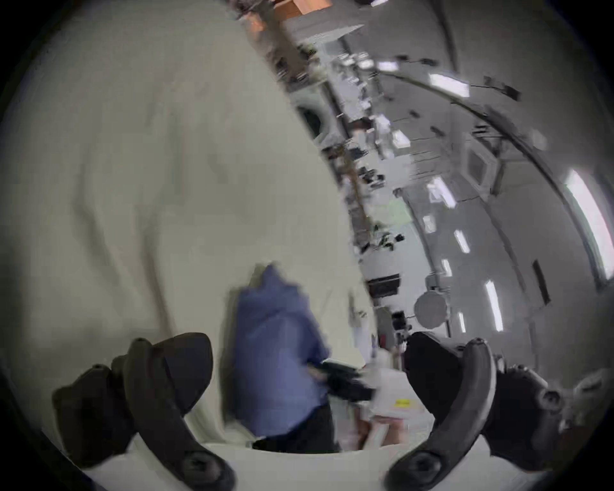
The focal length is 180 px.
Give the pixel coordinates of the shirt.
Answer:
[279, 358]

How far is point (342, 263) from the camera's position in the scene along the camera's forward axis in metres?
0.71

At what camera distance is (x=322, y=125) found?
131.1cm
